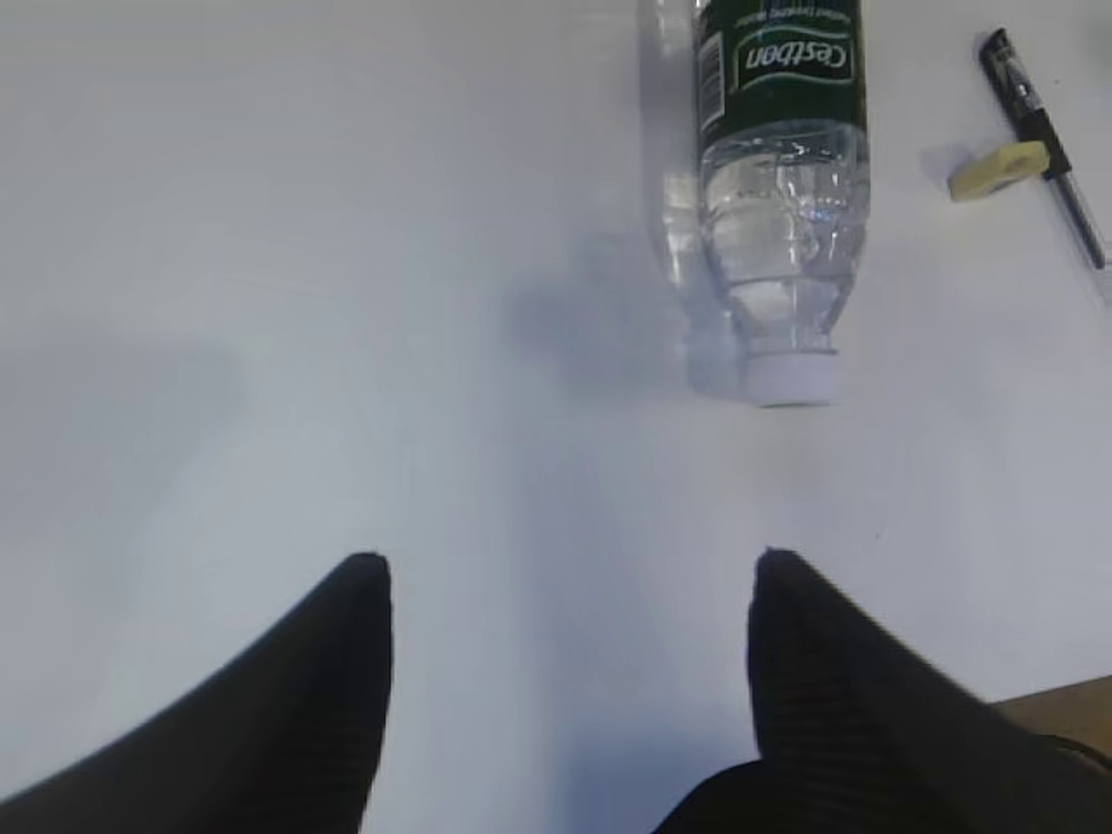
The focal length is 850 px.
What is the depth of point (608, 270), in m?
0.34
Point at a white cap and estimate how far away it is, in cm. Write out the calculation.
Pixel: (782, 381)
Edge pixels: (746, 380), (840, 380)
Apparent size = 840 − 746 = 94 px
Real size ≈ 3.3 cm
Distance = focal length × real size / apparent size = 850 × 3.3 / 94 = 29.8 cm
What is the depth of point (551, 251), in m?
0.34
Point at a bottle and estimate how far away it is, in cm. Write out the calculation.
Pixel: (782, 61)
Edge pixels: (700, 204), (869, 199)
Apparent size = √((869 − 700)² + (204 − 199)²) = 169 px
Real size ≈ 5.9 cm
Distance = focal length × real size / apparent size = 850 × 5.9 / 169 = 29.7 cm
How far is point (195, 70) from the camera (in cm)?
32.1
